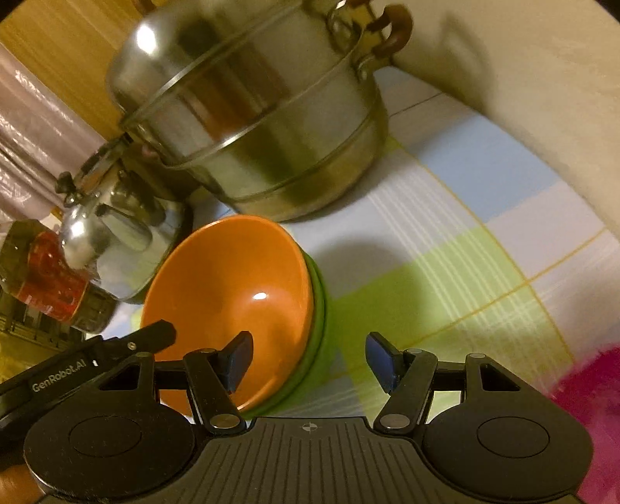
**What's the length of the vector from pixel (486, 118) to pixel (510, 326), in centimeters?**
27.6

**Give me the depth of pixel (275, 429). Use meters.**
0.054

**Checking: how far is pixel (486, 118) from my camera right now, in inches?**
11.6

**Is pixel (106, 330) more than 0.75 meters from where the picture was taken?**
Nope

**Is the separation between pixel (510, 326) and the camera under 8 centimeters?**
Nope

